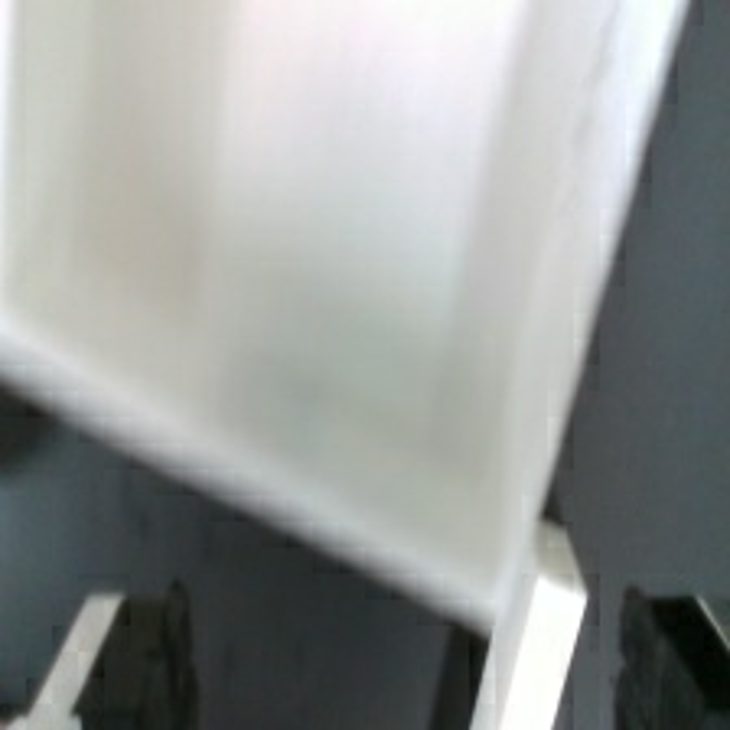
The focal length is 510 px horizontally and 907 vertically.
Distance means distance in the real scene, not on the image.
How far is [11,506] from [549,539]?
0.254 meters

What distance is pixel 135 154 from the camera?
217mm

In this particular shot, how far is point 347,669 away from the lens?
0.846 ft

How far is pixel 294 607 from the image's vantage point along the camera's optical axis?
25.3cm

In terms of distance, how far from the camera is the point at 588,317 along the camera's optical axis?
219 millimetres

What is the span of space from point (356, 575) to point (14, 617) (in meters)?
0.176

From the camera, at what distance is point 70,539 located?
252 millimetres

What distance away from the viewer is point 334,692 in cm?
26.1

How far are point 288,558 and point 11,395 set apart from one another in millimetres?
135

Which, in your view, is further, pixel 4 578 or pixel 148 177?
pixel 4 578

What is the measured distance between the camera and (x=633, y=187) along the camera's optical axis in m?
0.208

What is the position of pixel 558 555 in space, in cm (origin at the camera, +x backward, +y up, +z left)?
(-22.1, -4.7, -8.1)

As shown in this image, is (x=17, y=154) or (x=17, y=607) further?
(x=17, y=607)

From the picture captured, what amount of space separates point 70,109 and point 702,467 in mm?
285

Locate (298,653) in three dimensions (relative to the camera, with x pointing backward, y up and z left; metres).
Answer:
(-0.258, -0.083, 0.036)

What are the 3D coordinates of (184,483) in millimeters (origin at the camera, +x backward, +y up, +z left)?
(-244, -33, 88)

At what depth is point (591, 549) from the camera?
0.238 metres

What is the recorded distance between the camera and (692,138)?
204 mm

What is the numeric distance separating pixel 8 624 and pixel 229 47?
0.668 feet
